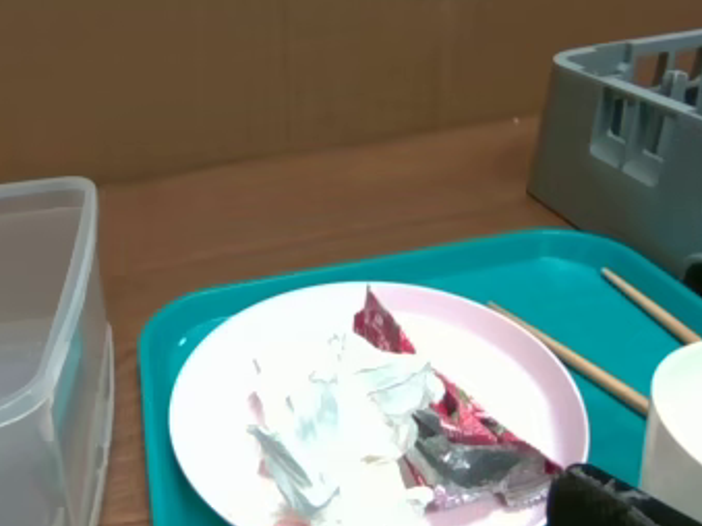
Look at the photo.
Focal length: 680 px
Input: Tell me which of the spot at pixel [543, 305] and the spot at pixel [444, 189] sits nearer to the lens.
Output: The spot at pixel [543, 305], by the look of it.
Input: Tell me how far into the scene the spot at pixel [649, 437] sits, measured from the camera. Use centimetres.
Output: 23.1 cm from the camera.
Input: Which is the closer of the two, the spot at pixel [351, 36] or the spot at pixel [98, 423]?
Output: The spot at pixel [98, 423] is closer.
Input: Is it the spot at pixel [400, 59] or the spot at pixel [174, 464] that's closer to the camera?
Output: The nearer one is the spot at pixel [174, 464].
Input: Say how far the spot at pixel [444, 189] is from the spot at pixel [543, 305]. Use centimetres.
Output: The distance is about 16.8 cm.
